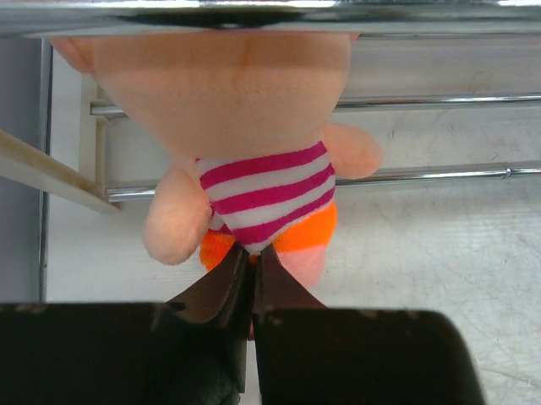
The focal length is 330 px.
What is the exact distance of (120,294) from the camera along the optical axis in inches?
9.02

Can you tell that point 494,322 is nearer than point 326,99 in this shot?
No

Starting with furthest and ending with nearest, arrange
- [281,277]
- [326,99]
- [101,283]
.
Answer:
[101,283]
[326,99]
[281,277]

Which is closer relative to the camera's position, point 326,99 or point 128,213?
point 326,99

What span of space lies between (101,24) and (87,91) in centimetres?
18.7

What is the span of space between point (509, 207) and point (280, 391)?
0.304m

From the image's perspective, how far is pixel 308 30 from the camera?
2.61 inches

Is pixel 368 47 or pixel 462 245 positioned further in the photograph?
pixel 368 47

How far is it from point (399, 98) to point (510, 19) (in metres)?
0.195

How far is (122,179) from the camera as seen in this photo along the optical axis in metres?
0.242

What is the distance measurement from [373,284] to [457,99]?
0.520 ft

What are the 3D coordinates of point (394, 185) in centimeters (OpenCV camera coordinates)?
(9.8, -1.6, 25.9)

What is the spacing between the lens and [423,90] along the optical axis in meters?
0.274

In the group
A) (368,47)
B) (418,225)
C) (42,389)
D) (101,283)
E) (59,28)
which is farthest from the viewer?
(368,47)

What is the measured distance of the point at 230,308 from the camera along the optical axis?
0.242 feet

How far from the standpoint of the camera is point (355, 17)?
65 mm

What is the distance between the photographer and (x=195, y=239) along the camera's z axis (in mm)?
126

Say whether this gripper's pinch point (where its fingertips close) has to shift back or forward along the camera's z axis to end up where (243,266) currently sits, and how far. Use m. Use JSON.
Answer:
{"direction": "back", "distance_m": 0.040}

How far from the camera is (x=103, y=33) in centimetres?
6.2

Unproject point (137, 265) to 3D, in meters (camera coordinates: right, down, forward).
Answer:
(-0.092, 0.042, 0.233)

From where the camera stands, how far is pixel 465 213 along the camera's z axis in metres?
0.260

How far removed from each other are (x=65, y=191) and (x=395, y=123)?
0.238 metres

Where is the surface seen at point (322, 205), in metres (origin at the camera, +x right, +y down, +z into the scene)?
(0.024, 0.000, 0.151)

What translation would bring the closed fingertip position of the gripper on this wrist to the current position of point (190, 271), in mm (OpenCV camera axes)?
(-50, 29, 86)

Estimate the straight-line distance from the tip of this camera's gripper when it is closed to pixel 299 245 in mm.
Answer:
19

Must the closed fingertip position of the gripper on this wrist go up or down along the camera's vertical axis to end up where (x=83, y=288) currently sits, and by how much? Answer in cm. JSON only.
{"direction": "down", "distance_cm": 4.0}

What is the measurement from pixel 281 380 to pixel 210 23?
6.1 centimetres
